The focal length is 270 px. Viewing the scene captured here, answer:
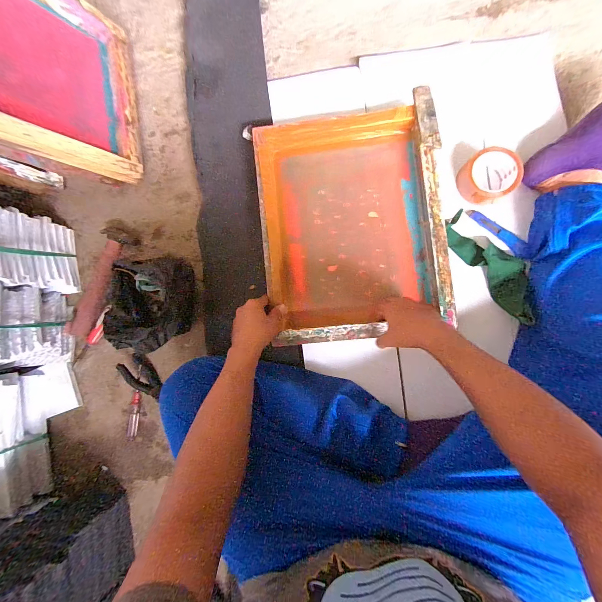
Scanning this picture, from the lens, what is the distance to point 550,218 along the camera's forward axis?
505 millimetres

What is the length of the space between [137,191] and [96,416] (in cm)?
54.7

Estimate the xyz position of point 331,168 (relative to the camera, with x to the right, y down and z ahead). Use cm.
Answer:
(6.8, -29.4, 60.8)

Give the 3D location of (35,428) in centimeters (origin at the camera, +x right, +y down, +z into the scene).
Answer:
(-58.8, 28.1, 60.8)

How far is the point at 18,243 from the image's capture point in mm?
562

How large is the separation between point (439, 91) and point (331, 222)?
0.363 meters

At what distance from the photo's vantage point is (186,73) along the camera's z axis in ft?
2.059

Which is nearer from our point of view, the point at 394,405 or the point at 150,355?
the point at 394,405

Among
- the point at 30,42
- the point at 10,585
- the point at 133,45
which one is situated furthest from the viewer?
the point at 133,45

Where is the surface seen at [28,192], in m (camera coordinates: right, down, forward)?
(-0.599, -0.238, 0.604)

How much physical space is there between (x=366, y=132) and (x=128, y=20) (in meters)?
0.654

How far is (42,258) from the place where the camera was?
0.600m

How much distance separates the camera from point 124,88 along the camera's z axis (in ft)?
2.058

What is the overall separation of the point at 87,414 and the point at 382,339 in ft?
2.282

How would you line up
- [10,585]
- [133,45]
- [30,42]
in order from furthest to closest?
[133,45]
[30,42]
[10,585]

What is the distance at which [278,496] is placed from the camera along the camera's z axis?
457 mm

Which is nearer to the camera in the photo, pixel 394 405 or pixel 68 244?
pixel 394 405

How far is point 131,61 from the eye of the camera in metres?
0.650

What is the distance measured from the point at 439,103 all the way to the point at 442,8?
231mm

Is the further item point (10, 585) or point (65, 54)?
point (65, 54)

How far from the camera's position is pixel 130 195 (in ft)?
2.226

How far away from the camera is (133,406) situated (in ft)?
2.005

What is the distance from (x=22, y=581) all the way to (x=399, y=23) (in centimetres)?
128.9
